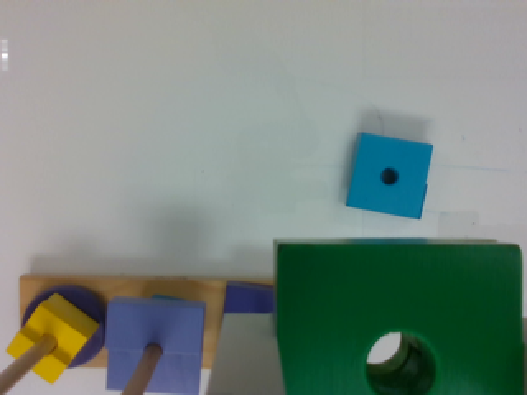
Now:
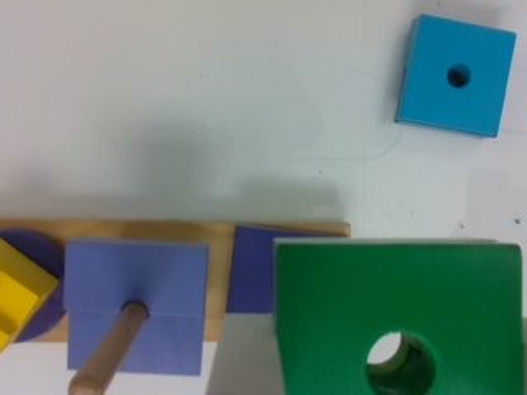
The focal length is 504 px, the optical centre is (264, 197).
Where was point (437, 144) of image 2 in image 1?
[378, 221]
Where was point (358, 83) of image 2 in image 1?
[318, 176]
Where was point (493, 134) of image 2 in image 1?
[417, 217]
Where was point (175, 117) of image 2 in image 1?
[183, 201]
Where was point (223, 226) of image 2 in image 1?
[217, 283]
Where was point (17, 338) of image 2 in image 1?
[69, 365]
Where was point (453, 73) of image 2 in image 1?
[385, 174]
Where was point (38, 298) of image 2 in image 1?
[86, 339]
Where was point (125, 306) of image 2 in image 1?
[147, 347]
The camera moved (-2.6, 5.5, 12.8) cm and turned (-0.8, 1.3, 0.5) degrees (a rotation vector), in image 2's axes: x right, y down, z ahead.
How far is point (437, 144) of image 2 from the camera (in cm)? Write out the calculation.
In image 1: (378, 221)
Lens distortion: small
Without the rotation = (378, 221) rotated by (0.8, -1.3, -0.5) degrees = (366, 213)
Disparity in x = 366 − 437 = -71 px
Pixels from centre = 366 − 264 = 102 px
Depth = (focal length × move right − pixels from centre × move ahead) ÷ disparity = (504 × (-2.6) − 102 × 12.8) ÷ (-71) = (-1310.4 − 1305.6) ÷ (-71) = -2616 ÷ (-71) = 36.8 cm
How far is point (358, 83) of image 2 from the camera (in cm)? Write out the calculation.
In image 1: (318, 176)
Lens distortion: small
Without the rotation = (318, 176) rotated by (0.8, -1.3, -0.5) degrees = (306, 169)
Disparity in y = 169 − 83 = 86 px
Pixels from centre = 169 − 197 = -28 px
Depth = (focal length × move down − pixels from centre × move ahead) ÷ disparity = (504 × 5.5 − (-28) × 12.8) ÷ 86 = (2772 − (-358.4)) ÷ 86 = 3130.4 ÷ 86 = 36.4 cm
